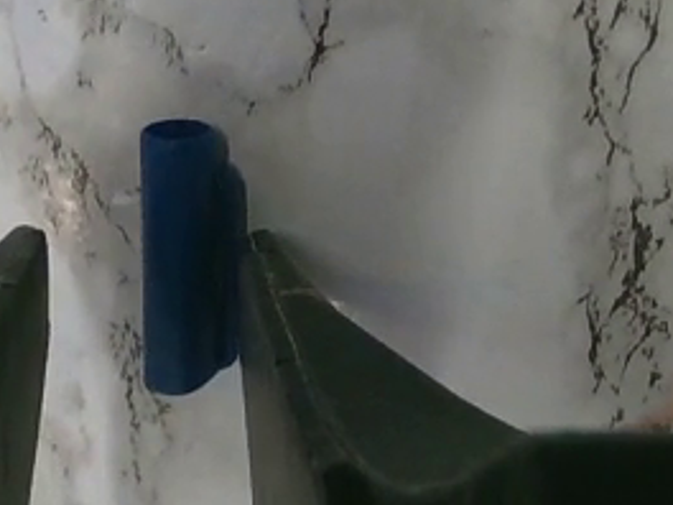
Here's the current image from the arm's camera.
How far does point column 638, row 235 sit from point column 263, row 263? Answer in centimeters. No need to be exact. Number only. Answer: 5
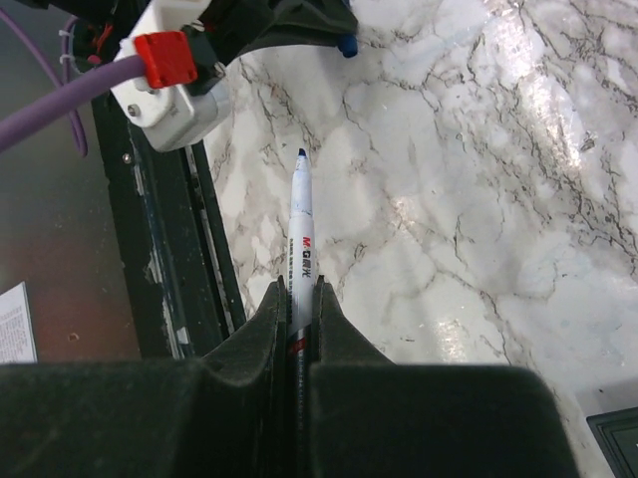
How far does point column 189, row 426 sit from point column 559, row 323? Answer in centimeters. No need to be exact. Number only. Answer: 24
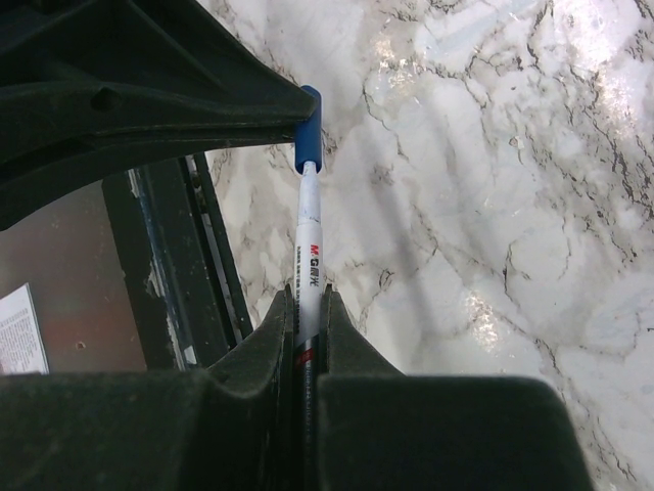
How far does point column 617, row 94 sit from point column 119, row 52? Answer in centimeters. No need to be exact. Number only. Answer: 20
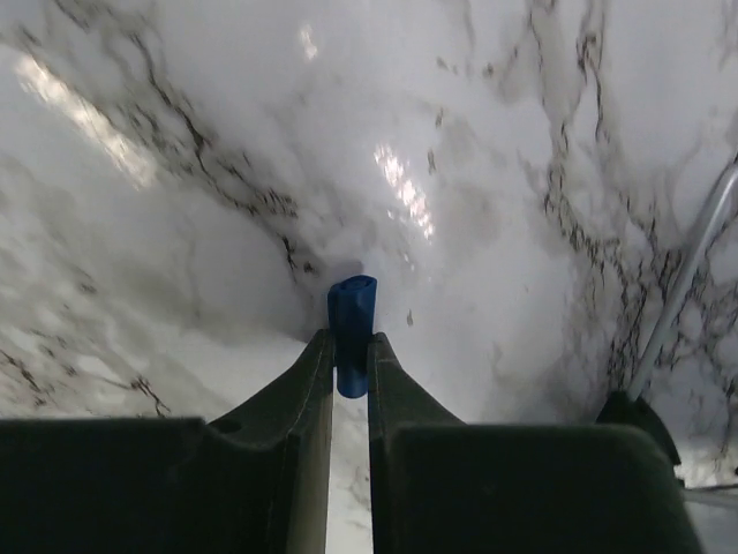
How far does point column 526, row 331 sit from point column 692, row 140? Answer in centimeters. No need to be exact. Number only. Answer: 9
